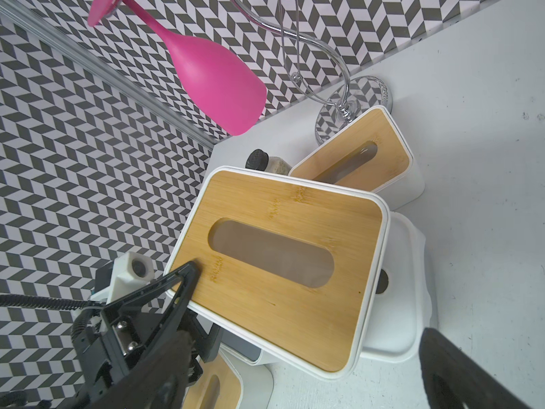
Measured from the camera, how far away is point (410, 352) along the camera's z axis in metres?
0.161

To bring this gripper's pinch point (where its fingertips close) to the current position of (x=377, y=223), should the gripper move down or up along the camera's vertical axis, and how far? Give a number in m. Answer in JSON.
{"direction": "up", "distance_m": 0.041}

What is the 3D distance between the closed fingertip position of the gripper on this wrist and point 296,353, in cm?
8.0

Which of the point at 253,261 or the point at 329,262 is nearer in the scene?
the point at 329,262

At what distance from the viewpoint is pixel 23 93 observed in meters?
0.549

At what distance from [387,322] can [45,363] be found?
73.5 centimetres

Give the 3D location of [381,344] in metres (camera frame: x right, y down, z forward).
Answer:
(0.087, 0.105, 0.175)

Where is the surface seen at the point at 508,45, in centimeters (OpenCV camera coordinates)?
(30.3, -19.1, 28.0)

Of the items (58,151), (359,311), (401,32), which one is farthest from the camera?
(58,151)

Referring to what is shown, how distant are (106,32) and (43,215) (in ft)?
1.338

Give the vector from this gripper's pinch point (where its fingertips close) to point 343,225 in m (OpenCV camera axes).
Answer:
(0.044, -0.039, 0.079)

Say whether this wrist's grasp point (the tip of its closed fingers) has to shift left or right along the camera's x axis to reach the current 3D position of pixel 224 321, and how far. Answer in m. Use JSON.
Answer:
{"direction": "left", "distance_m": 0.050}

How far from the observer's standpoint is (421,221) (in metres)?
0.274

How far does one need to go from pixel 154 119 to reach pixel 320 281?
760mm

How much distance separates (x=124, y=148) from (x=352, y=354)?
74.8 cm

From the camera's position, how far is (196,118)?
738mm

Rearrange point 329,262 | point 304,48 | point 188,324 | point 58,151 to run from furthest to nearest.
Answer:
point 58,151
point 304,48
point 188,324
point 329,262

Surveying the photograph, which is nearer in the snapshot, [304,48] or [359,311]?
[359,311]

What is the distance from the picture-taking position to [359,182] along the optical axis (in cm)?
28.1

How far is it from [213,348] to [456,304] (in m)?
0.251

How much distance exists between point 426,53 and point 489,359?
401 millimetres

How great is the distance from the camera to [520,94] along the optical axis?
9.89 inches

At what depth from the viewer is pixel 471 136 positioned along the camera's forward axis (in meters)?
0.271

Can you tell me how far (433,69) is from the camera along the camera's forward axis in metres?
0.342

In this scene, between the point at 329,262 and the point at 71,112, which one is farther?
the point at 71,112

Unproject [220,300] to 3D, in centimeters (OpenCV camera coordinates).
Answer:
(-4.4, 7.8, 19.9)

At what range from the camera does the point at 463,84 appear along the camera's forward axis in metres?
0.301
